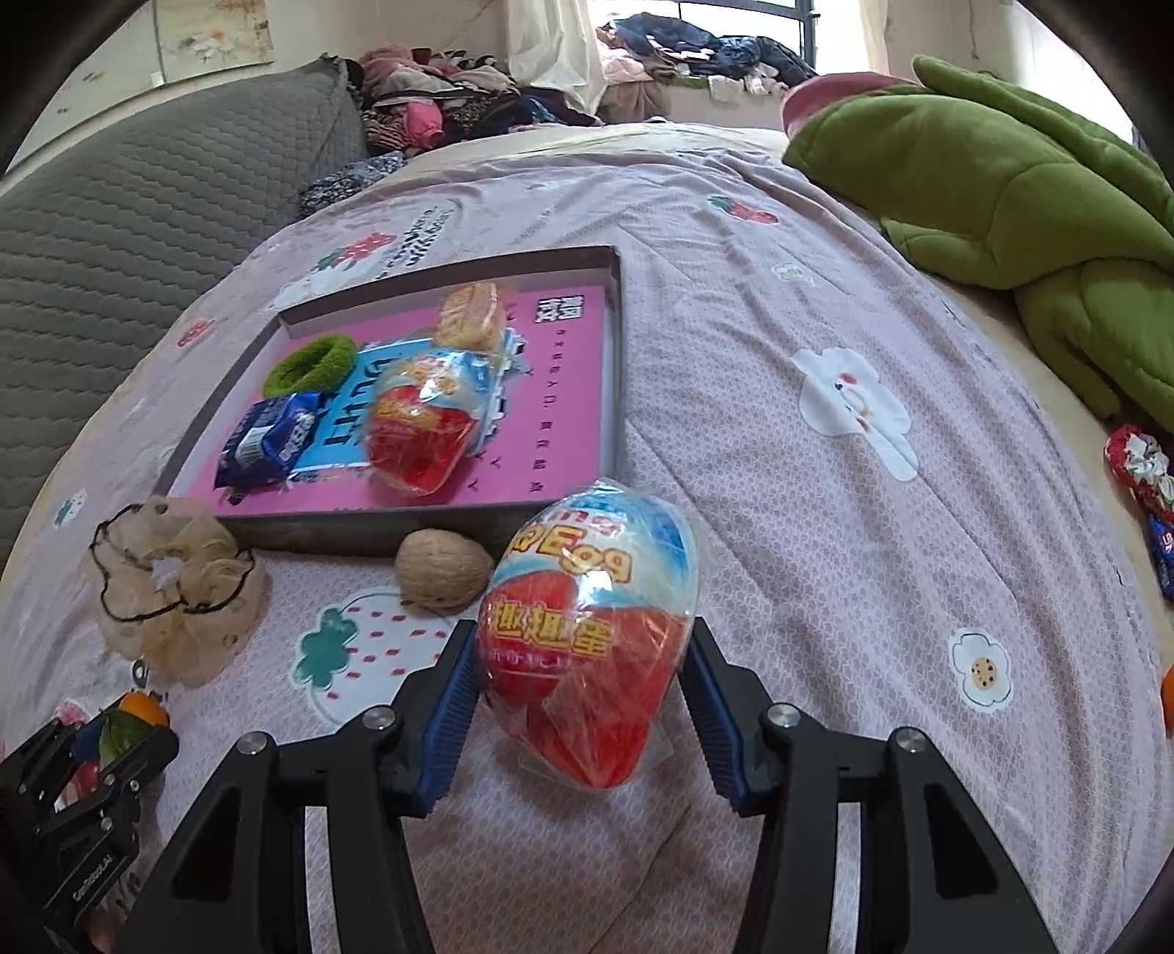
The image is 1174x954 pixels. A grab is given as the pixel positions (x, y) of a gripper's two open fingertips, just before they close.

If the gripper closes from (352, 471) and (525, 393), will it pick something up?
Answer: Yes

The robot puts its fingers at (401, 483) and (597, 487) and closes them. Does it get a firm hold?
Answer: No

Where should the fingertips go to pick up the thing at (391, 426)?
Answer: [[357, 443], [525, 419]]

